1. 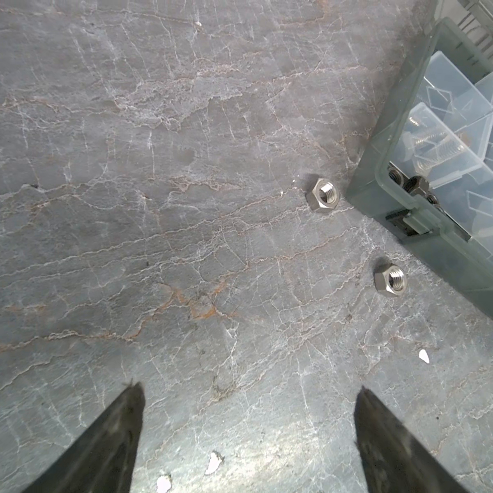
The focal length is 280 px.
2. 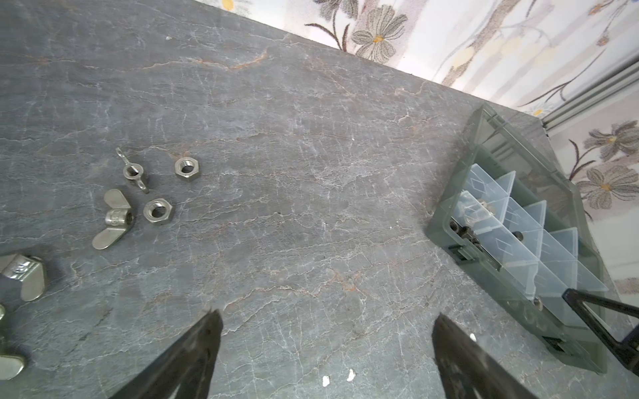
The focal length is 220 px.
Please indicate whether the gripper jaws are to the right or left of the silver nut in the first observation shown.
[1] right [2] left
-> 2
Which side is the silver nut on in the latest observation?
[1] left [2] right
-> 1
